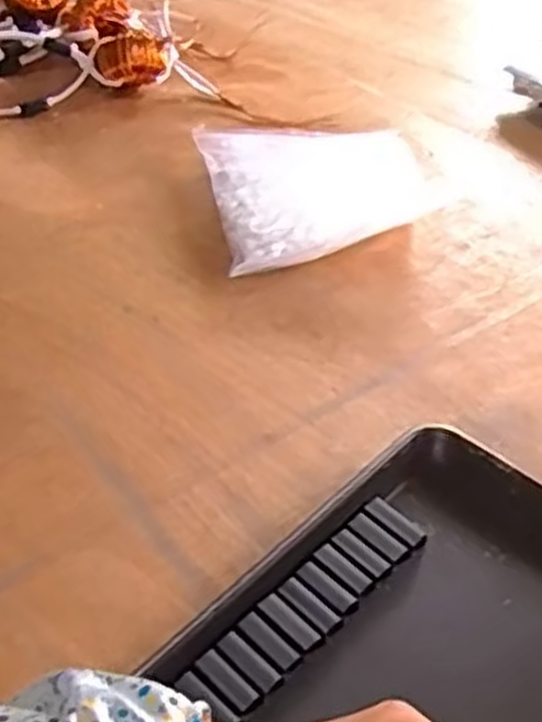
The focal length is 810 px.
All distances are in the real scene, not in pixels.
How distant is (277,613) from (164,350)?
23.4cm

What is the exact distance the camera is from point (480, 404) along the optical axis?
0.584 meters

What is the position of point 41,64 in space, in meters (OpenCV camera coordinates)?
(-0.281, -0.364, 0.954)

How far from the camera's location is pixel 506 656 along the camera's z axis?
1.441 feet

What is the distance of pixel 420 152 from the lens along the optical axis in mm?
877

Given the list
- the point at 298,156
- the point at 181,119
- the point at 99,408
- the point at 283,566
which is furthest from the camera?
the point at 181,119

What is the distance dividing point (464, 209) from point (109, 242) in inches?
13.17

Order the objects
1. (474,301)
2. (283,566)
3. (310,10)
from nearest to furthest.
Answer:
1. (283,566)
2. (474,301)
3. (310,10)

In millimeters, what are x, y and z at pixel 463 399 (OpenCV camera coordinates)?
(132, 26, 586)

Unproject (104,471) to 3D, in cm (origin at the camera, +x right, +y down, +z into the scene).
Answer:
(-10.4, 6.9, 50.1)

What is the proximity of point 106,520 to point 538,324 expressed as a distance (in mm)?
376

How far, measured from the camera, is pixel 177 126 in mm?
878

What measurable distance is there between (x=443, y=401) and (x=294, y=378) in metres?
0.103

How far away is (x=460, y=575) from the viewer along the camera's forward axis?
47.1cm

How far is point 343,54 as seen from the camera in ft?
3.513

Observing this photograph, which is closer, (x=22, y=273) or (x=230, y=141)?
(x=22, y=273)

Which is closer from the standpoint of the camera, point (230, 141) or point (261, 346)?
point (261, 346)

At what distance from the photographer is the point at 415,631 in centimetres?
44.6

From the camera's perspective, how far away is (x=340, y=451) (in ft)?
1.766

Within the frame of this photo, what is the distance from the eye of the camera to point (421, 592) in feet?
1.511

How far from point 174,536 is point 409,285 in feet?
1.030

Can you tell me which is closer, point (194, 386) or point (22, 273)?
point (194, 386)

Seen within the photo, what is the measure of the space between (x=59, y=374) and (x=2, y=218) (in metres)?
0.222
